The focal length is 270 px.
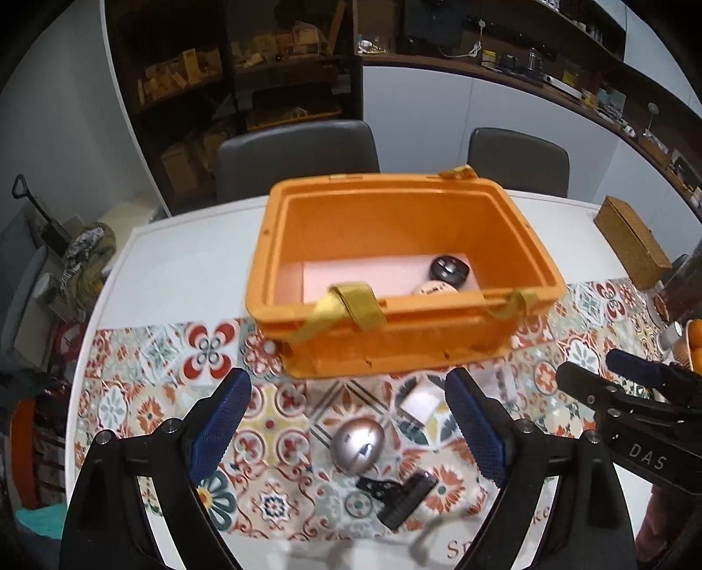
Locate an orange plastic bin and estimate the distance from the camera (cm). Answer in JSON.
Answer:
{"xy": [395, 350], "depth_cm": 28.6}

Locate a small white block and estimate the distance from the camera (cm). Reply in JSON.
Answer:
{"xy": [421, 401], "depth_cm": 26.9}

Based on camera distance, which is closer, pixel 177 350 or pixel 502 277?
pixel 502 277

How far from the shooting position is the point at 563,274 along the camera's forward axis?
0.39 meters

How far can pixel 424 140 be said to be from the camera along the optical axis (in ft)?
2.71

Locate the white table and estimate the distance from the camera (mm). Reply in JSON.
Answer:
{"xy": [184, 263], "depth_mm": 431}

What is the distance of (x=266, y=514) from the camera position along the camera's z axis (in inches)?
8.45

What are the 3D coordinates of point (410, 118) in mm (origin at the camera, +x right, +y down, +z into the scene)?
(212, -611, 749)

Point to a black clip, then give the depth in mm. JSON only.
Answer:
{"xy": [401, 500], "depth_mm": 205}

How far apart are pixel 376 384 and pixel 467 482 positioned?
16.3 centimetres

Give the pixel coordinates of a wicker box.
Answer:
(632, 241)

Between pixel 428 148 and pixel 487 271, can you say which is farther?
pixel 428 148

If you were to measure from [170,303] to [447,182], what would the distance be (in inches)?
17.82

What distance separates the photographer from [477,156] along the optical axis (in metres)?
0.51

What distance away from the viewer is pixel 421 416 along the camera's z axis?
0.26m

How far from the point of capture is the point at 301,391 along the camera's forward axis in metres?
0.30

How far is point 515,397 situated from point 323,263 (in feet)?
1.06

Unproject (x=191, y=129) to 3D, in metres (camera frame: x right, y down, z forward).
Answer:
(-0.671, -0.726, 0.848)

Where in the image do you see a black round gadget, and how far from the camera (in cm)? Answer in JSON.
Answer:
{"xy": [449, 268], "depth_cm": 35.1}

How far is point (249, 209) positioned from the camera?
0.51 meters

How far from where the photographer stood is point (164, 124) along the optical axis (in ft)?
2.51

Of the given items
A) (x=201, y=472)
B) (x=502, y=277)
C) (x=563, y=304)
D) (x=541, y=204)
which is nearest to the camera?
(x=201, y=472)

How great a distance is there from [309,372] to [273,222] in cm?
16.9
